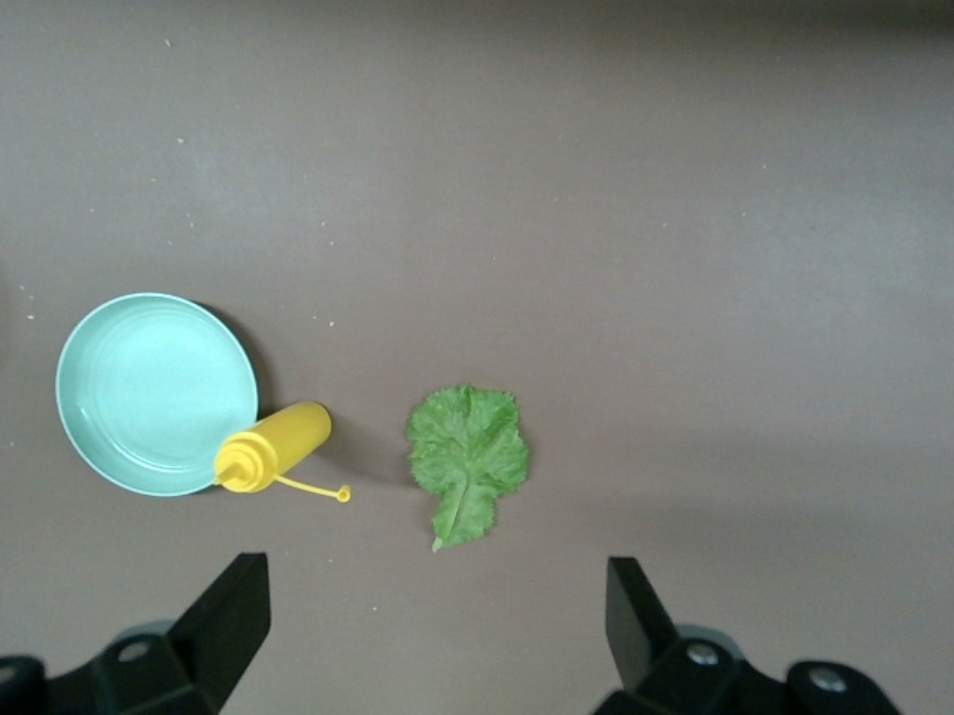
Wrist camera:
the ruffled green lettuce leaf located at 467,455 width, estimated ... 11.0 centimeters
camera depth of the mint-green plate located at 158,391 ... 57.0 centimeters
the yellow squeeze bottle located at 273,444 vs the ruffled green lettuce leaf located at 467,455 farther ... The ruffled green lettuce leaf
